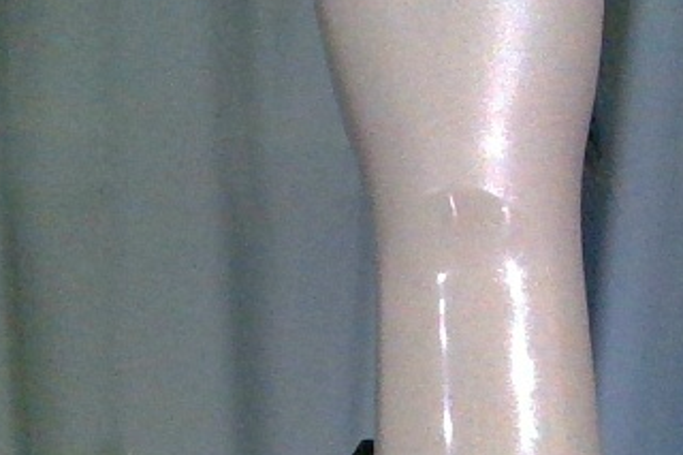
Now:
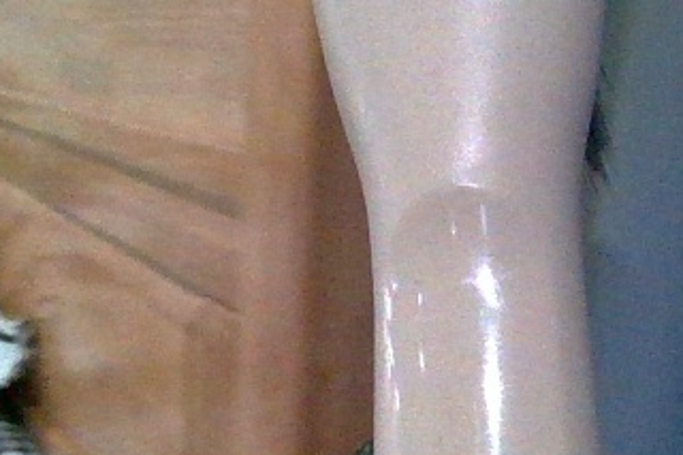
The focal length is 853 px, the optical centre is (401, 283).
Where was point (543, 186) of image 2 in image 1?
moved
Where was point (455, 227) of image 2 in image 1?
moved
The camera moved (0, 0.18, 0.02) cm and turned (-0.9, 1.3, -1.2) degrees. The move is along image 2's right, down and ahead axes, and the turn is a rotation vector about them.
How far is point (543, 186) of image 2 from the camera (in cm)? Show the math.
Same point in image 1: it moved, so can't triangulate
Depth ~ 8.8 cm
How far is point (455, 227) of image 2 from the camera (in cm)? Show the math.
Same point in image 1: it moved, so can't triangulate
Depth ~ 8.5 cm
